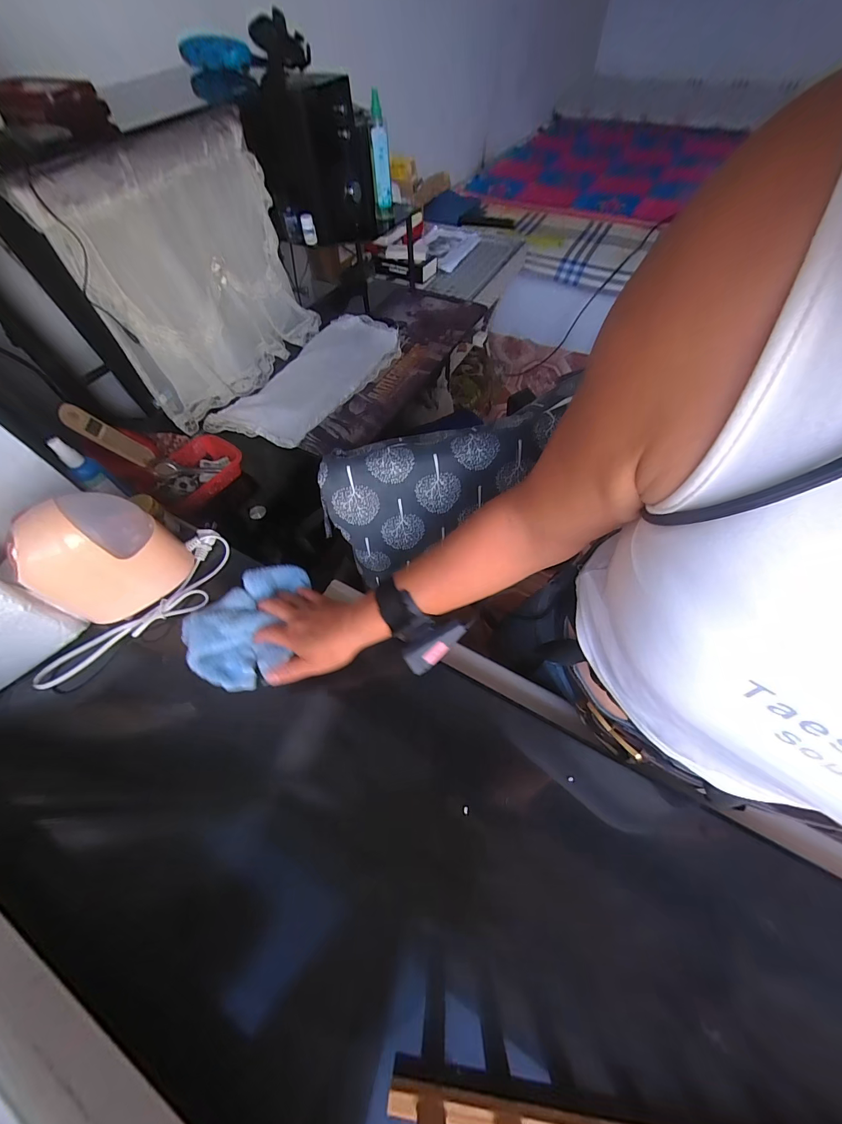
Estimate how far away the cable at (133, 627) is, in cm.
47.1
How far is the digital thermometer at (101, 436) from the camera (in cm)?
71.2
